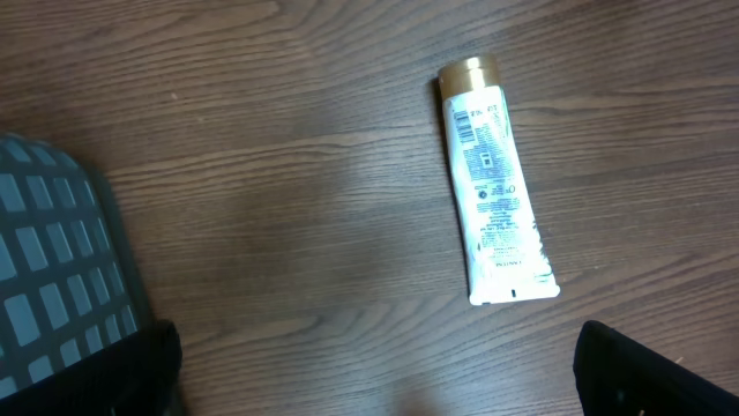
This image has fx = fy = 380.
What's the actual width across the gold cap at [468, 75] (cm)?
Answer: In reality, the gold cap at [468, 75] is 2.5 centimeters wide.
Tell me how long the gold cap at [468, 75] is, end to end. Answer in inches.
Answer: Taking its longest dimension, the gold cap at [468, 75] measures about 1.8 inches.
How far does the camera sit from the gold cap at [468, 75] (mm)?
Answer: The gold cap at [468, 75] lies at roughly 293 millimeters from the camera.
